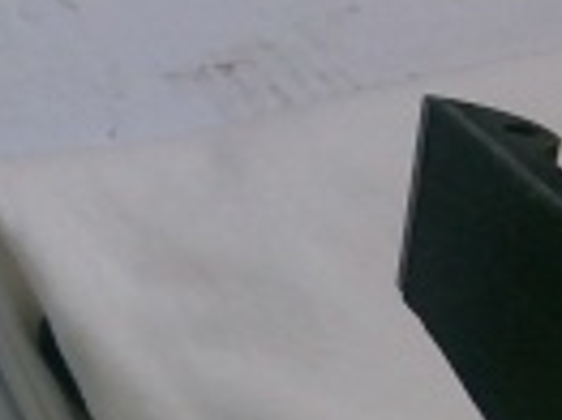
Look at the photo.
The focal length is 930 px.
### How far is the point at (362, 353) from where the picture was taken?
20.1 cm

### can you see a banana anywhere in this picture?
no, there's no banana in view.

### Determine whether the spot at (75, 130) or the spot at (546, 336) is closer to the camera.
the spot at (546, 336)

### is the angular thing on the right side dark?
yes, it's a very dark, almost black shape.

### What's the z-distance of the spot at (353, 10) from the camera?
30.6 cm

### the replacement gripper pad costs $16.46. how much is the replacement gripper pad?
the replacement gripper pad costs $16.46.

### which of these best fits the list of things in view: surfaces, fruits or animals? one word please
surfaces

